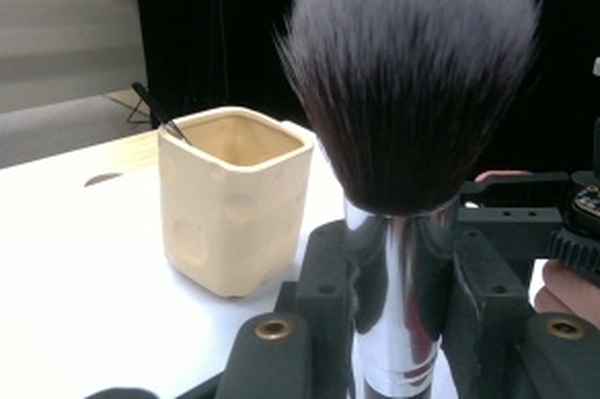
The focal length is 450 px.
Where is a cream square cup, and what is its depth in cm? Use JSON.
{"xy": [235, 175], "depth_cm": 25.8}
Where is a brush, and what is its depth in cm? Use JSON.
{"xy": [407, 54], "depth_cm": 5.9}
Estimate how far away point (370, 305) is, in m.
0.086
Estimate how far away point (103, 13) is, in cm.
142.6
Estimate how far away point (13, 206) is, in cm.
35.9
